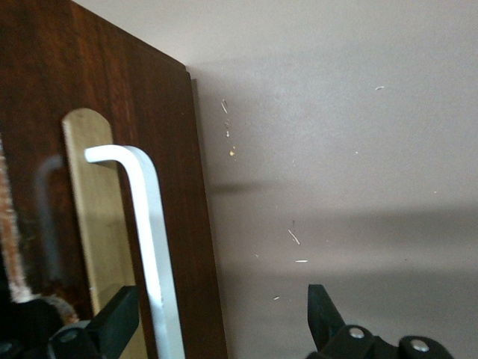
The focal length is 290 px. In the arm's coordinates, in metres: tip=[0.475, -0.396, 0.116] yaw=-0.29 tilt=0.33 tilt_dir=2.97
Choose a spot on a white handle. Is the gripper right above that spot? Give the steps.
White handle: at (138, 166)
Spot straight below the gripper: (272, 231)
Gap right in the picture ~ -0.032 m
Gap up in the picture ~ 0.073 m
Picture right, in the arm's axes = (cos(yaw), sin(yaw)) = (cos(-0.29), sin(-0.29)) = (0.958, -0.286)
Picture up, in the arm's axes = (-sin(yaw), cos(yaw)) = (0.286, 0.958)
Move = gap right * picture right + gap up * picture up = -0.032 * (0.958, -0.286) + 0.073 * (0.286, 0.958) = (-0.010, 0.079) m
New position = tip + move = (0.475, -0.396) + (-0.010, 0.079) = (0.465, -0.317) m
Length of the move = sqrt((-0.010)**2 + 0.079**2) = 0.080 m
Lined up (within 0.02 m)? 0.080 >= 0.02, so no
